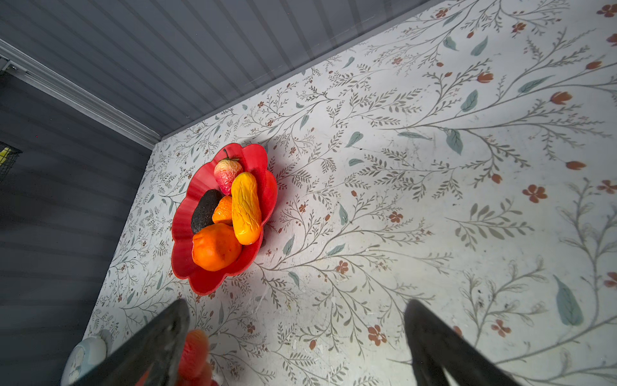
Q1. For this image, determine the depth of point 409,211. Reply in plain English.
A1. I'd say 0.264 m.

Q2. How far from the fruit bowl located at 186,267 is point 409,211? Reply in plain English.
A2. About 0.368 m apart.

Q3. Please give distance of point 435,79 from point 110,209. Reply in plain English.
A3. Somewhere around 0.899 m.

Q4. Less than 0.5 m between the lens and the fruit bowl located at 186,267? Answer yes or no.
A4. yes

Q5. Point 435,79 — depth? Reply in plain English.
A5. Depth: 0.308 m.

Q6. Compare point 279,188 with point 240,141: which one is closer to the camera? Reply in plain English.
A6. It looks like point 279,188 is nearer.

